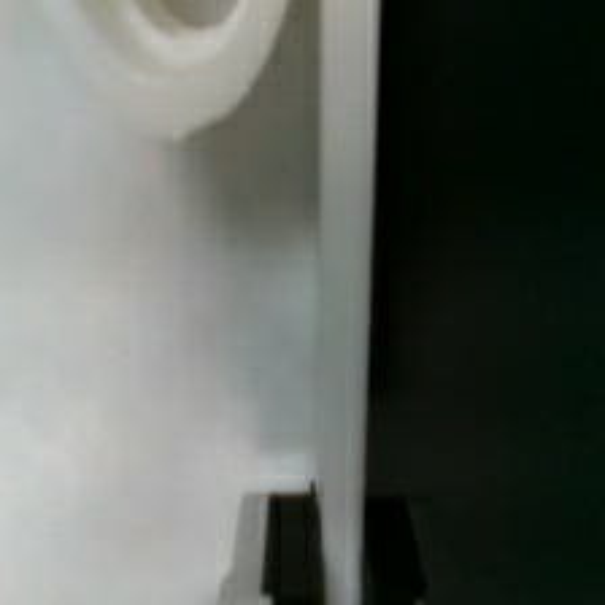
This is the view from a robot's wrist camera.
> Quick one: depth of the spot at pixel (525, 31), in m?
0.083 m
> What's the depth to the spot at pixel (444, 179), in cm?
8.9 cm
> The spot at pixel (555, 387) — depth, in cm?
10.0 cm
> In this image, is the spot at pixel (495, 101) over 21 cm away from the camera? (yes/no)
No
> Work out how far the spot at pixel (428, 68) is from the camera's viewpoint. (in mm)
85 mm
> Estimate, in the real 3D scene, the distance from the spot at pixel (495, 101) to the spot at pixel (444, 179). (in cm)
1.3 cm
